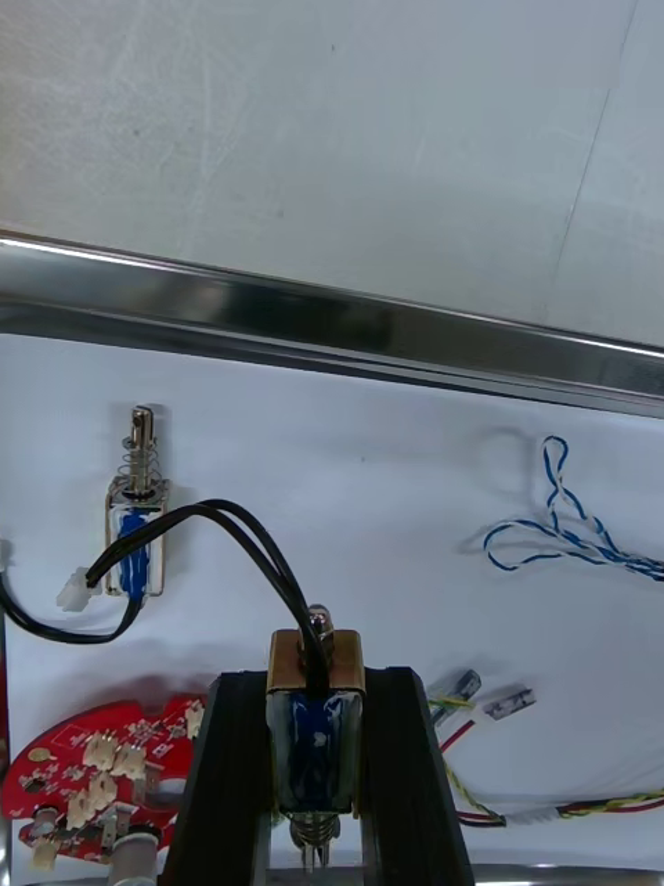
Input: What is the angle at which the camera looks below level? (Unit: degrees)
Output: 66
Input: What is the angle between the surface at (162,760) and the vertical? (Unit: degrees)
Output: 80
